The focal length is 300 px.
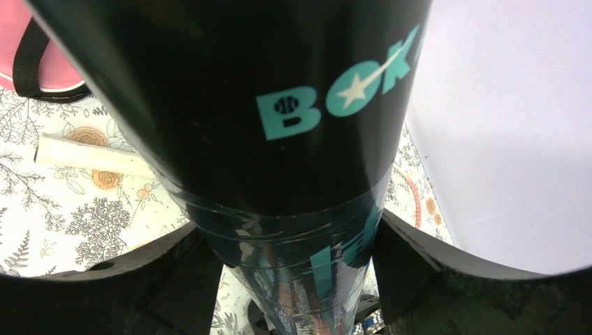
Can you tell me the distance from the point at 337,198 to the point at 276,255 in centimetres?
2.6

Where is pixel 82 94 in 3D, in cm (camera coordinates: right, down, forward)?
(-23.6, -8.3, 32.6)

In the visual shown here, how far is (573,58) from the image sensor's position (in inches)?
18.61

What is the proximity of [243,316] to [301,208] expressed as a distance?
1.289 feet

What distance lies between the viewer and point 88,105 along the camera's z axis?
340mm

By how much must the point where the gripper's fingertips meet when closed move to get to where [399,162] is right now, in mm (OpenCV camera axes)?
(223, -38, 517)

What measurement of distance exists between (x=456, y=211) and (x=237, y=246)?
0.765m

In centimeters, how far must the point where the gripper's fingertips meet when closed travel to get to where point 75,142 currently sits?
28.9

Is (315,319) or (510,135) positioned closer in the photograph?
(315,319)

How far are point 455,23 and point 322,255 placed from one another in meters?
0.636

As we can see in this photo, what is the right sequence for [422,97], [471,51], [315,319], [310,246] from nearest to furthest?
[310,246], [315,319], [471,51], [422,97]

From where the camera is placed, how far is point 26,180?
299 millimetres

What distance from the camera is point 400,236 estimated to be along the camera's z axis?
0.096 meters

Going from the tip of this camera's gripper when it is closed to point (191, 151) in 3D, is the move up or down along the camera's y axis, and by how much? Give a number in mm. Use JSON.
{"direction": "up", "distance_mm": 22}

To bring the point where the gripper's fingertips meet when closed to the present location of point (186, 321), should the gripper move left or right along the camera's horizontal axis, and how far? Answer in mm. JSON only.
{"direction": "left", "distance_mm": 33}

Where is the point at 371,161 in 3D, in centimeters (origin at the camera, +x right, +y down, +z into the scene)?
(1.7, -0.2, 7.0)

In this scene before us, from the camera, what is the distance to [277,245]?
81mm

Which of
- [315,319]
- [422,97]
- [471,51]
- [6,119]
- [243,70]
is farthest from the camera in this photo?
[422,97]

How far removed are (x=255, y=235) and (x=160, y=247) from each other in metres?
0.032

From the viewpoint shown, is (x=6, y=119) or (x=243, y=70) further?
(x=6, y=119)

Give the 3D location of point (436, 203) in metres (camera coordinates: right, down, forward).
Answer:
(0.334, 0.079, 0.730)

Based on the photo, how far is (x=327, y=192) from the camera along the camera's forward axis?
0.231ft

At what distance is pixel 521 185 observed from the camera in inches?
23.74

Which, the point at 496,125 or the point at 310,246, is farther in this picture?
the point at 496,125

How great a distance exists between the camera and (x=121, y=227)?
0.341 meters

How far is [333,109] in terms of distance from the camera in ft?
0.179

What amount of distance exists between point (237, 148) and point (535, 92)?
0.647 meters
